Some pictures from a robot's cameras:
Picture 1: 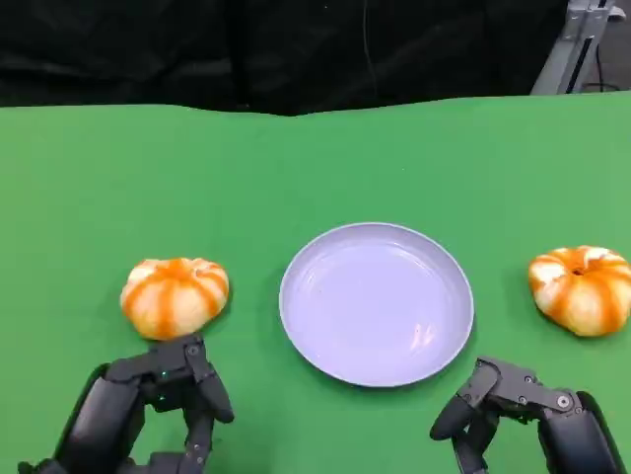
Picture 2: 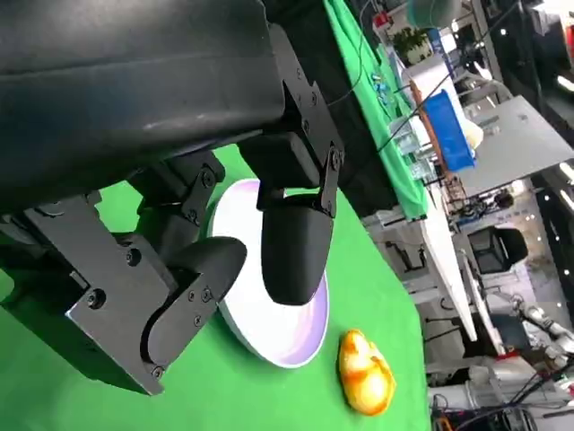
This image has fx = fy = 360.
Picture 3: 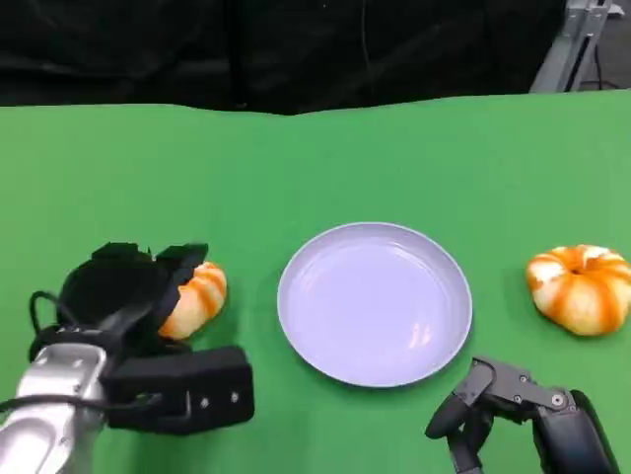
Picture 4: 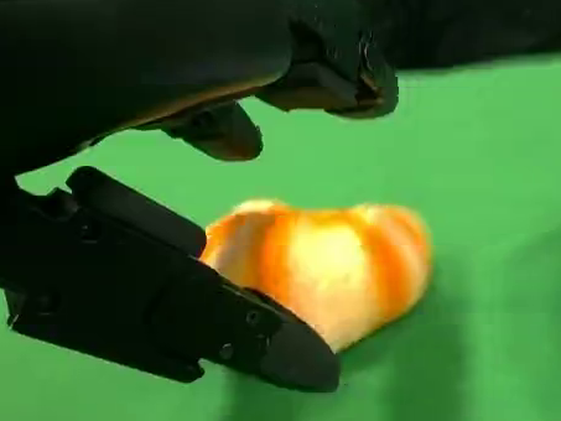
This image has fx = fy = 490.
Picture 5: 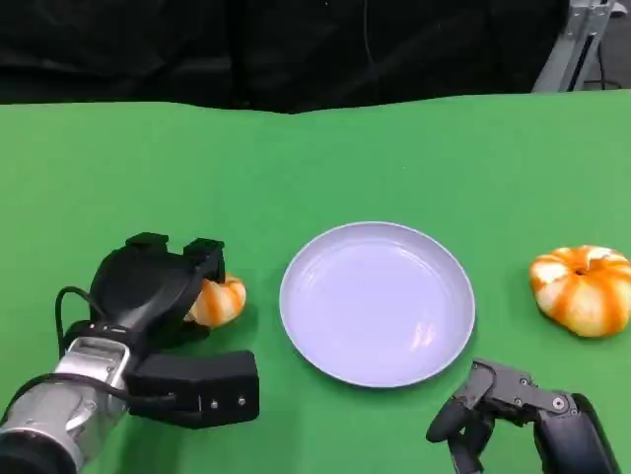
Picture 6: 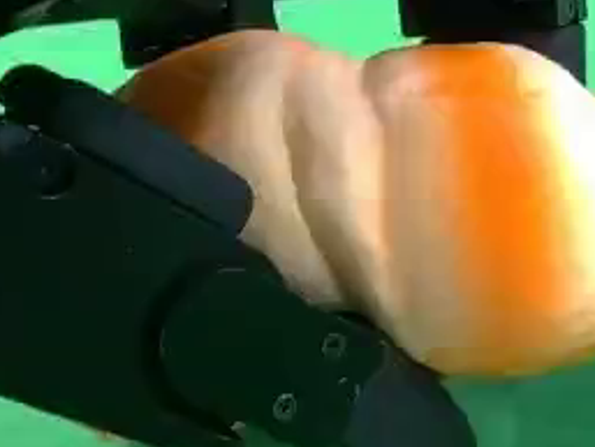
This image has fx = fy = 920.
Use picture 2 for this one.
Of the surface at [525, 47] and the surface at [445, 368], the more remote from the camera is the surface at [525, 47].
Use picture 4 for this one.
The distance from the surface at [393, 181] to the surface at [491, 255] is 0.1 m.
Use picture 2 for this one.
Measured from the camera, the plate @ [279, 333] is 0.4 m away.
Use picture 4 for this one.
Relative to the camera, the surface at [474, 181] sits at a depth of 0.3 m.
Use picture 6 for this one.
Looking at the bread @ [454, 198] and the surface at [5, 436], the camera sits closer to the bread @ [454, 198].
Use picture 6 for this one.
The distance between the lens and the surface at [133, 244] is 0.1 m.
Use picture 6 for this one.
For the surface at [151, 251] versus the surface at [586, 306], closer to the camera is the surface at [151, 251].
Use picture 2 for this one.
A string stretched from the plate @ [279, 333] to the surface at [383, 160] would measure 0.7 m.
